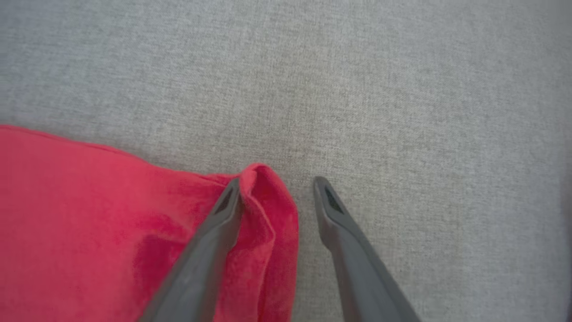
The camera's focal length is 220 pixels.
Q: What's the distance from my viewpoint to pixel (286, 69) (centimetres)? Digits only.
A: 11.3
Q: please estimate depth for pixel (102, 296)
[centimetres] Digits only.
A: 8.9
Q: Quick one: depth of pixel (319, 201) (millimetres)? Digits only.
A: 92
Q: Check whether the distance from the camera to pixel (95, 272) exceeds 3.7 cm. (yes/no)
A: Yes
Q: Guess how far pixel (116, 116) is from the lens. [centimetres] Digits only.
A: 10.0
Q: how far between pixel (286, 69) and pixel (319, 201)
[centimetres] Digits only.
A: 7.1
